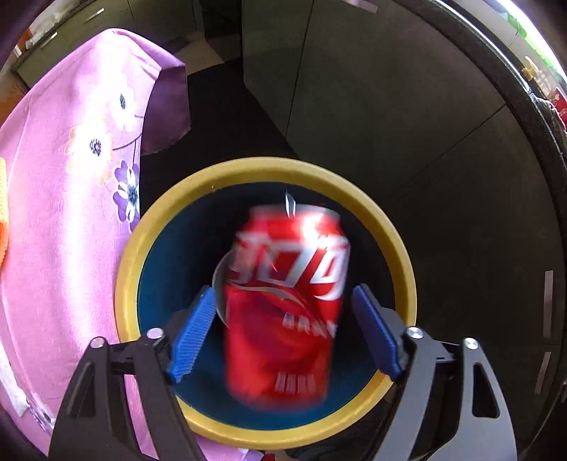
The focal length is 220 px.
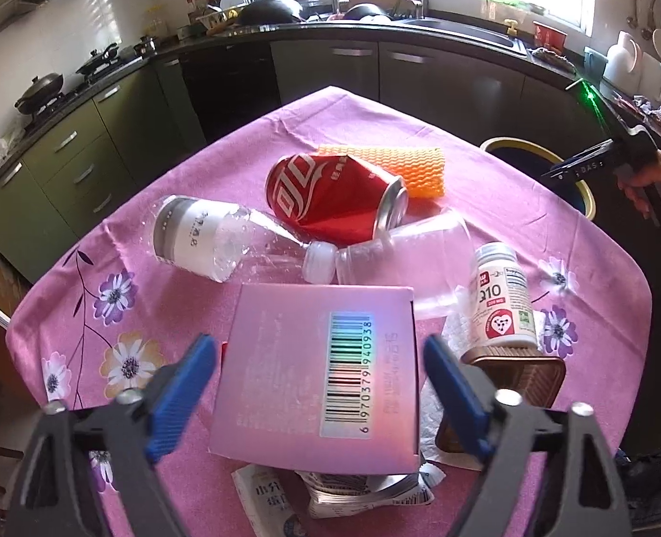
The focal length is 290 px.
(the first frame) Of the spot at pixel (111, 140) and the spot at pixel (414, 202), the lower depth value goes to the spot at pixel (111, 140).
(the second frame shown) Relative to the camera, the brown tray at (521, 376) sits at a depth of 11.9 centimeters.
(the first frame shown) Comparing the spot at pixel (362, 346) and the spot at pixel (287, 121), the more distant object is the spot at pixel (287, 121).
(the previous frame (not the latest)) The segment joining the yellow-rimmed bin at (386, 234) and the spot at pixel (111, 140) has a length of 24.2 centimeters.
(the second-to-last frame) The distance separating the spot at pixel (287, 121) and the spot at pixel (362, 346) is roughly 74.3 centimeters.
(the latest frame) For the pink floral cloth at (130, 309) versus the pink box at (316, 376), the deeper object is the pink floral cloth.
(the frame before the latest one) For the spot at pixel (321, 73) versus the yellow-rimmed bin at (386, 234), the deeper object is the spot at pixel (321, 73).
